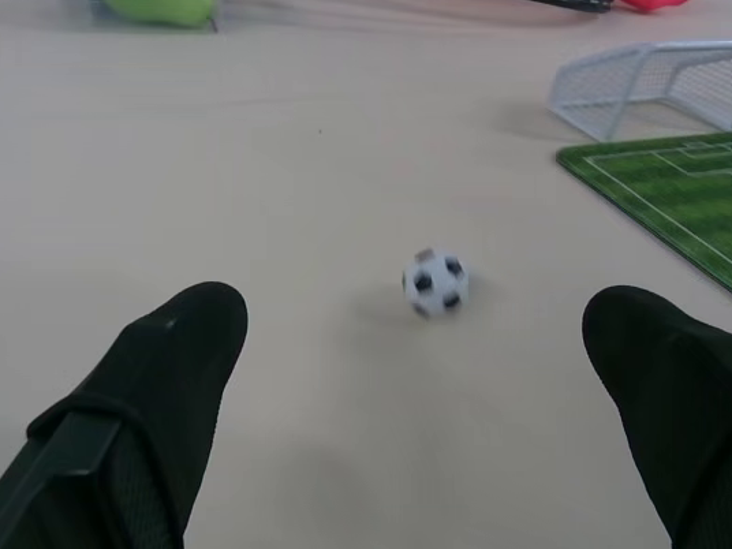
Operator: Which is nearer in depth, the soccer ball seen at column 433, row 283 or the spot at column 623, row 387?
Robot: The spot at column 623, row 387.
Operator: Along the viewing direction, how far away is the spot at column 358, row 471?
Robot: 0.126 m.
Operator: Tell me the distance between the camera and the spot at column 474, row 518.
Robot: 0.118 m.
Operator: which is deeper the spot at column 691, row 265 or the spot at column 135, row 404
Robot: The spot at column 691, row 265.
